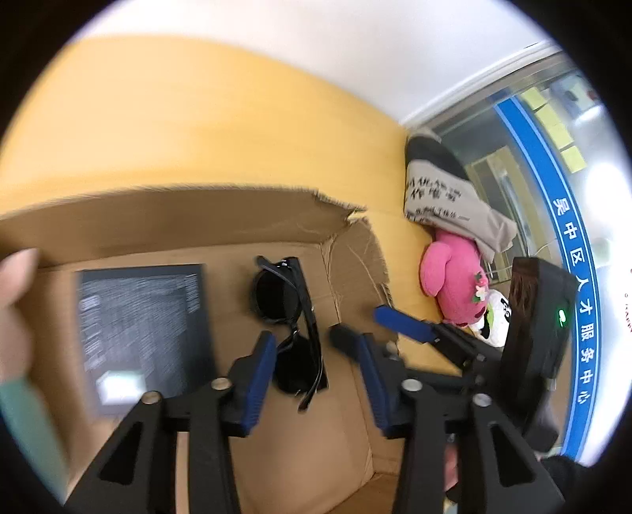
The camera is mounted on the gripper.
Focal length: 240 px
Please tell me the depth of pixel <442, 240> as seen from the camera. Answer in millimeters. 484 mm.
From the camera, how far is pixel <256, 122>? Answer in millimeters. 291 mm.
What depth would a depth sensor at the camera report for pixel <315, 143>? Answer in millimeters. 356 mm.
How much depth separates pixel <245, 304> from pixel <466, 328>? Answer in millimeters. 316 mm.
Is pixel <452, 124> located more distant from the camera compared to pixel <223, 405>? Yes.
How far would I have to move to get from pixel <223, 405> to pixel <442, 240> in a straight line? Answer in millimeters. 533 mm.
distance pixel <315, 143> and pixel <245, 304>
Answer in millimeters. 284 mm.
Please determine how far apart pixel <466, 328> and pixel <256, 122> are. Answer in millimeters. 641 mm.
